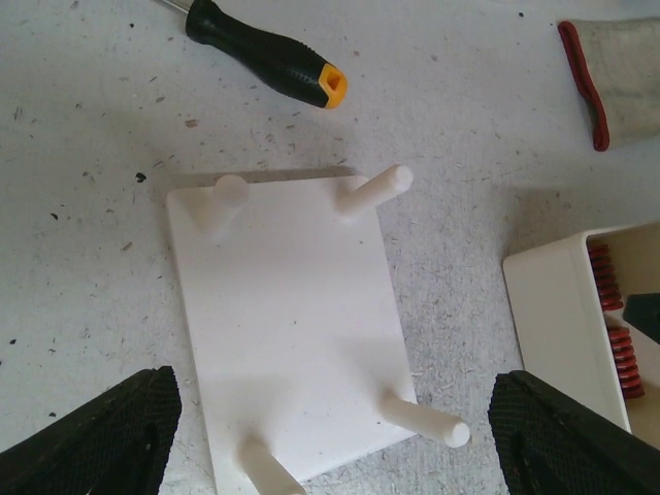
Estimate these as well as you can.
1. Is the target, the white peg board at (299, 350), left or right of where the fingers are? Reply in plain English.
Relative to my fingers, the white peg board at (299, 350) is on my left.
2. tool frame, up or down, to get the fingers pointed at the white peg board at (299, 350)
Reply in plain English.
In the gripper frame, the vertical direction toward the white peg board at (299, 350) is down.
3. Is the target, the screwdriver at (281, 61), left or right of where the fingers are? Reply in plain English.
Relative to my fingers, the screwdriver at (281, 61) is on my left.
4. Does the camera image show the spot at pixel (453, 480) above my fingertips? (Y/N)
N.
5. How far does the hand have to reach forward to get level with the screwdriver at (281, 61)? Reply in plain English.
In the gripper's forward direction, the gap from the tips to the screwdriver at (281, 61) measures 18.2 cm.
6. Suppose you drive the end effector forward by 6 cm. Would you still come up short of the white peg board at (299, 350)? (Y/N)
Y
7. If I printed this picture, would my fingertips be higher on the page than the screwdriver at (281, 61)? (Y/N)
N.
